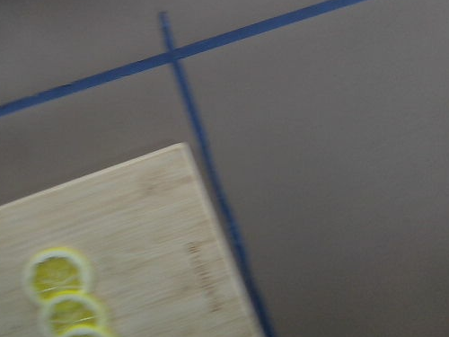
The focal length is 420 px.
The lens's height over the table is 38.2 centimetres.
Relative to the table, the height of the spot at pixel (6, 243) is 1.5 centimetres.
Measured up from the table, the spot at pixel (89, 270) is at 1.9 centimetres.
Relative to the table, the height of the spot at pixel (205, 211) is 1.8 centimetres.
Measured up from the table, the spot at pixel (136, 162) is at 1.7 centimetres.
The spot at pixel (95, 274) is 1.7 centimetres above the table.
